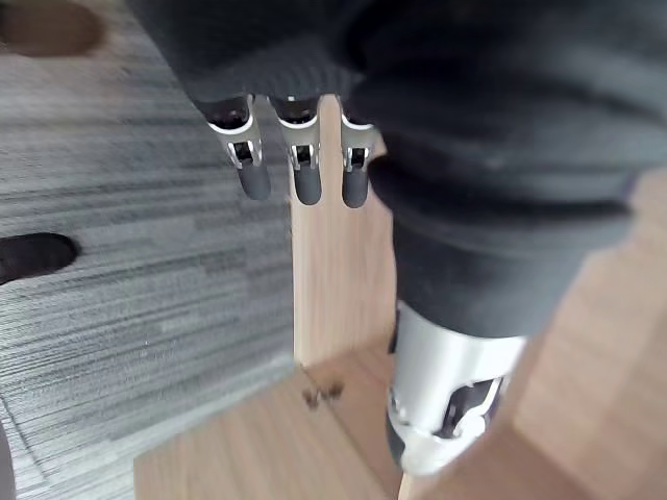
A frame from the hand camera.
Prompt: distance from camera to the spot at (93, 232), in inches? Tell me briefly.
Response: About 21.2 in.

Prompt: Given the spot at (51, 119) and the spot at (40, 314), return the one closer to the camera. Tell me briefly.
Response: The spot at (51, 119).

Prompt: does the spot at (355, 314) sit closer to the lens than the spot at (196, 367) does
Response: No.

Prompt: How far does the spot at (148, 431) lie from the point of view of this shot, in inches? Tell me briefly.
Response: I'd estimate 29.2 in.

